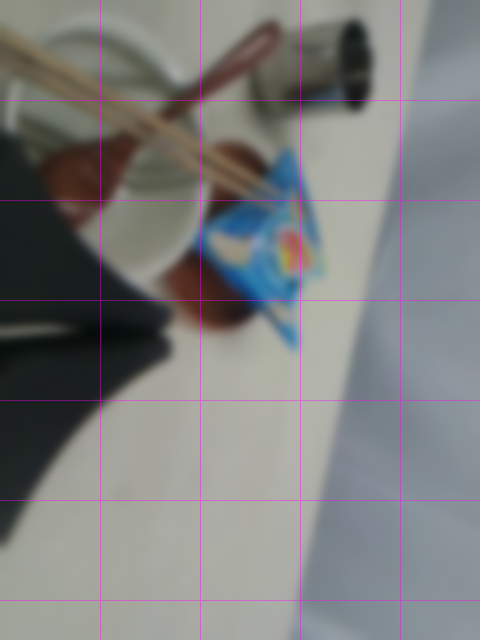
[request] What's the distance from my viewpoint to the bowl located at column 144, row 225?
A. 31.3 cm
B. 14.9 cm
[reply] A
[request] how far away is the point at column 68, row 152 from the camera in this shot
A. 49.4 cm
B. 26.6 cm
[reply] B
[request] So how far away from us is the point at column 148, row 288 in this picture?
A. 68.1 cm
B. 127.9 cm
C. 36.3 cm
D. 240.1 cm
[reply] C
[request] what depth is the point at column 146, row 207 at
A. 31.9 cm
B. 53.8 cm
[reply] A
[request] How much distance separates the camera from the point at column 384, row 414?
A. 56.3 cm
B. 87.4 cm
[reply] B
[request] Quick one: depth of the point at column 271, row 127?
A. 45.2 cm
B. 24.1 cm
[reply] A
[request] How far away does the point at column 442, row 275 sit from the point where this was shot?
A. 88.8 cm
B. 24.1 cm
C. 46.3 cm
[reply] A
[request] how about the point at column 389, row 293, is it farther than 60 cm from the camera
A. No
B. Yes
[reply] B
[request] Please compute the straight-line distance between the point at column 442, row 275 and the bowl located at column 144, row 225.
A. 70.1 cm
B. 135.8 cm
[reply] A
